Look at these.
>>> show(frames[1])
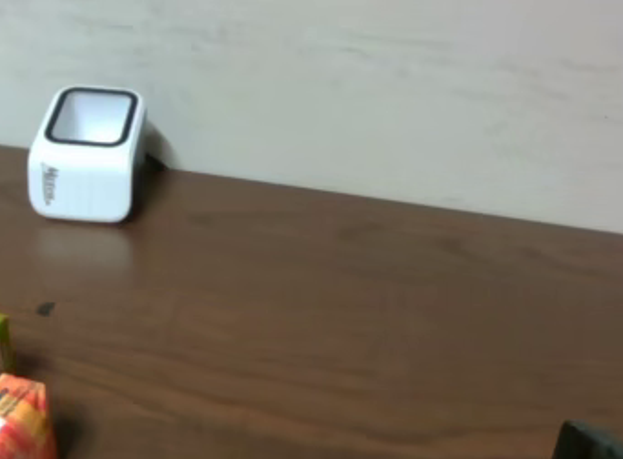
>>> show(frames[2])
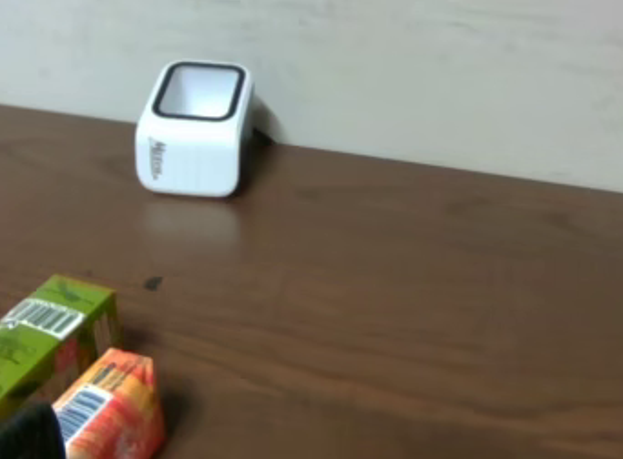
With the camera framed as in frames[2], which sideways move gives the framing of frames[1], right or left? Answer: right
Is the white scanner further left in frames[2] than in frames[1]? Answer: no
